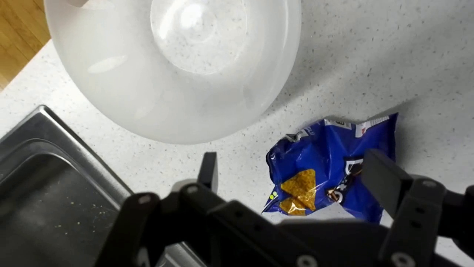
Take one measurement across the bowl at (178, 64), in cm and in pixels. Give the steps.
Real span ≈ 18.4 cm
Edge pixels: (67, 71), (289, 71)
Span in pixels = 289 - 67 = 222 px
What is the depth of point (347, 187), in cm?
28.2
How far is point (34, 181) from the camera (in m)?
0.419
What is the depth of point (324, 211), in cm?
34.7
